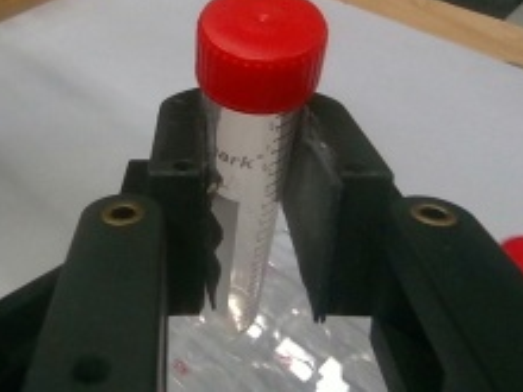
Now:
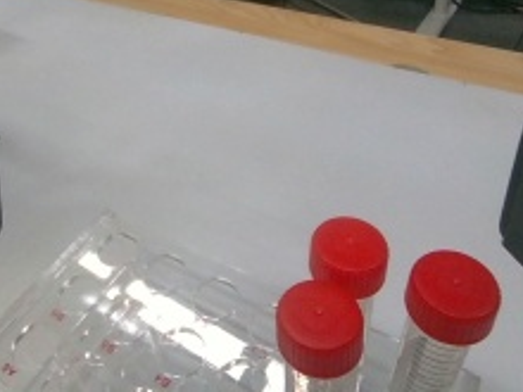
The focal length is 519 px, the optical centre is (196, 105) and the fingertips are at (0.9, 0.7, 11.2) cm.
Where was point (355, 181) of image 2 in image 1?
[465, 180]
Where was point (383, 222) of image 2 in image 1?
[494, 226]
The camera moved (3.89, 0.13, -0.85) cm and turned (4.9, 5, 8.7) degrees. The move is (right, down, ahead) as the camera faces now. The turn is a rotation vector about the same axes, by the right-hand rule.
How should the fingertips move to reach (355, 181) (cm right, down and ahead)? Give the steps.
Same point in image 1: (465, 180)
Lens distortion: small
Corrected for the turn = (465, 180) rotated by (-4.9, -5, -8.7) degrees = (424, 184)
Parallax in x = 424 − 355 = 69 px
Pixels from centre = 424 − 196 = 228 px
Depth = (focal length × move right − pixels from centre × move ahead) ÷ parallax = (519 × 3.89 − 228 × (-0.85)) ÷ 69 = (2018.91 − (-193.8)) ÷ 69 = 2212.71 ÷ 69 = 32.1 cm
Right of the camera = (x − centre x) × depth ÷ focal length = (355 − 196) × 32.1 ÷ 519 = 9.8 cm
Down from the camera = (y − centre y) × depth ÷ focal length = (181 − 105) × 32.1 ÷ 519 = 4.7 cm
Offset = (right, down, depth) − fingertips = (9.8, 4.7, 32.1) − (0.9, 0.7, 11.2) = (8.9, 4.0, 20.9) cm
Would the fingertips close on that exact spot? no
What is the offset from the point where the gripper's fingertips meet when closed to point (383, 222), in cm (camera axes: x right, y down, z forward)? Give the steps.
Same point in image 1: (494, 226)
Lens distortion: small
Corrected for the turn = (494, 226) rotated by (-4.9, -5, -8.7) degrees = (459, 225)
Parallax in x = 459 − 383 = 76 px
Pixels from centre = 459 − 196 = 263 px
Depth = (focal length × move right − pixels from centre × move ahead) ÷ parallax = (519 × 3.89 − 263 × (-0.85)) ÷ 76 = (2018.91 − (-223.55)) ÷ 76 = 2242.46 ÷ 76 = 29.5 cm
Right of the camera = (x − centre x) × depth ÷ focal length = (383 − 196) × 29.5 ÷ 519 = 10.6 cm
Down from the camera = (y − centre y) × depth ÷ focal length = (222 − 105) × 29.5 ÷ 519 = 6.7 cm
Offset = (right, down, depth) − fingertips = (10.6, 6.7, 29.5) − (0.9, 0.7, 11.2) = (9.7, 6.0, 18.3) cm
Would the fingertips close on that exact spot? no
